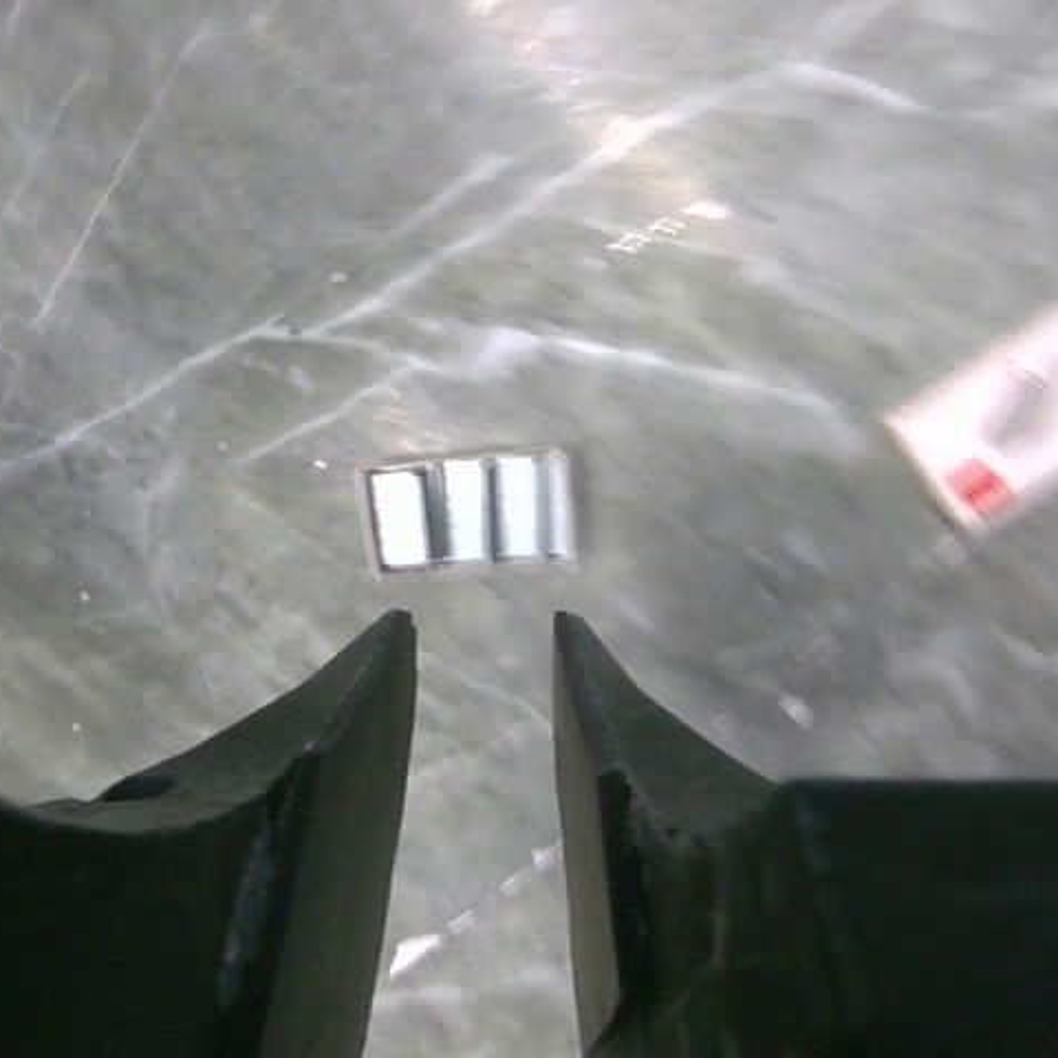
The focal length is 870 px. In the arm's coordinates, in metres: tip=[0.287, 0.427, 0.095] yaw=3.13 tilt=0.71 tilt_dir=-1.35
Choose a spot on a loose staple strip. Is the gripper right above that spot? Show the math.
Loose staple strip: at (468, 508)
Where the gripper would land: (557, 534)
Offset right in the image ≈ -0.024 m
Offset up in the image ≈ 0.007 m
Image right, in the arm's axes = (cos(yaw), sin(yaw)) = (cos(3.13), sin(3.13)) = (-1.000, 0.012)
Image up, in the arm's axes = (-sin(yaw), cos(yaw)) = (-0.012, -1.000)
Move = offset right × image right + offset up × image up = -0.024 × (-1.000, 0.012) + 0.007 × (-0.012, -1.000) = (0.024, -0.007) m
Target = tip + move = (0.287, 0.427) + (0.024, -0.007) = (0.311, 0.420) m
Length of the move = √(0.024² + (-0.007)²) = 0.025 m
Lined up (within 0.02 m)? 0.025 ≥ 0.02, so no
